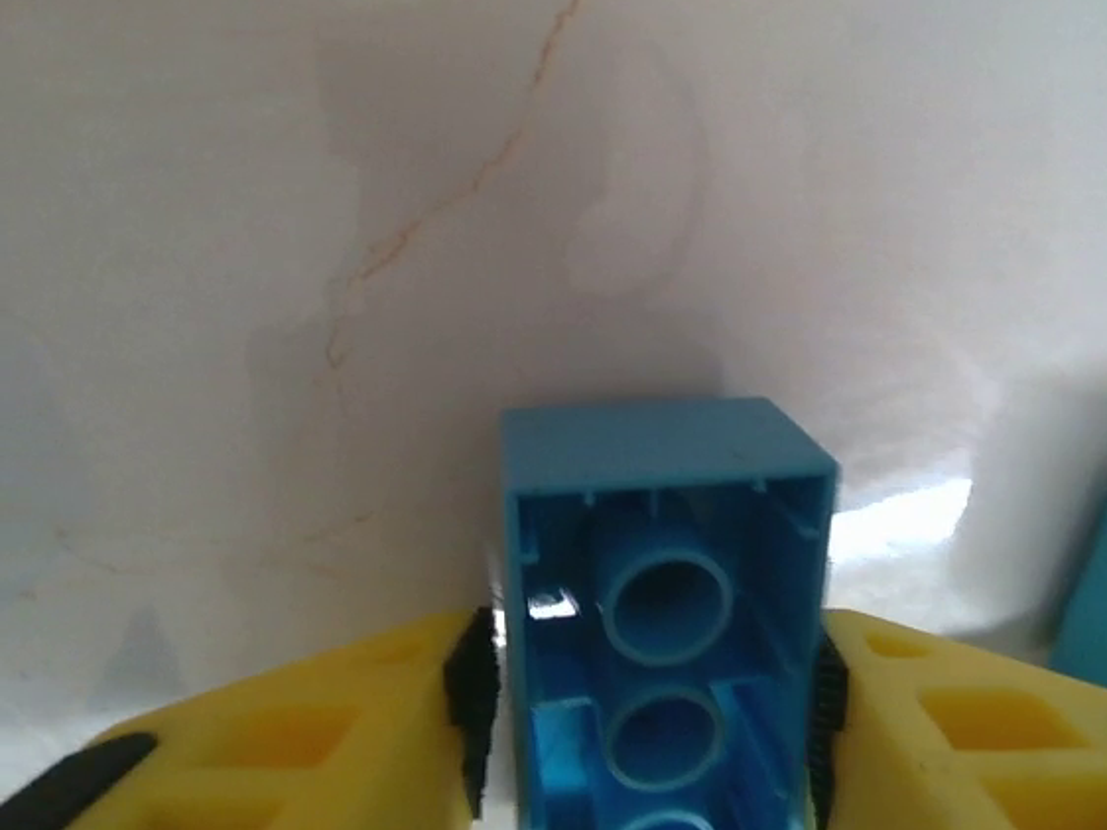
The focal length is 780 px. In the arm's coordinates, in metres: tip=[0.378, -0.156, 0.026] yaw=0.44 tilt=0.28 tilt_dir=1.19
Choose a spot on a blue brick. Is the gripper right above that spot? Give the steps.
Blue brick: at (666, 523)
Where the gripper would land: (644, 648)
Offset right in the picture ≈ 0.000 m
Offset up in the picture ≈ 0.022 m
Picture right, in the arm's axes = (cos(yaw), sin(yaw)) = (cos(0.44), sin(0.44)) = (0.905, 0.426)
Picture up, in the arm's axes = (-sin(yaw), cos(yaw)) = (-0.426, 0.905)
Move = offset right × picture right + offset up × picture up = 0.000 × (0.905, 0.426) + 0.022 × (-0.426, 0.905) = (-0.009, 0.020) m
Target = tip + move = (0.378, -0.156) + (-0.009, 0.020) = (0.369, -0.136) m
Distance to move = √((-0.009)² + 0.020²) = 0.022 m
Lined up (within 0.02 m)? 0.022 ≥ 0.02, so no
